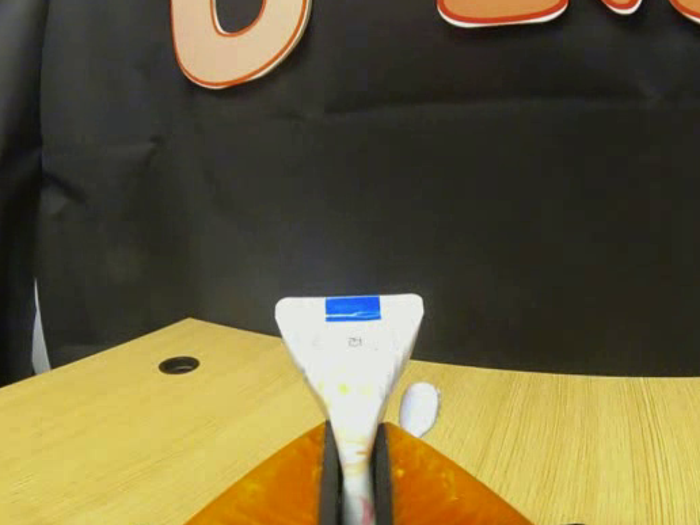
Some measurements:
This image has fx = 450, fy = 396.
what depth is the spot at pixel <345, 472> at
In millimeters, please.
Looks like 116 millimeters.
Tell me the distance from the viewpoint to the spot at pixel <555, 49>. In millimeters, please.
Somewhere near 290 millimeters.
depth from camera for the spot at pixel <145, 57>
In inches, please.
About 21.7 inches.
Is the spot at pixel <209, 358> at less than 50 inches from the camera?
Yes.
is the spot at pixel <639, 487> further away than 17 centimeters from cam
Yes.
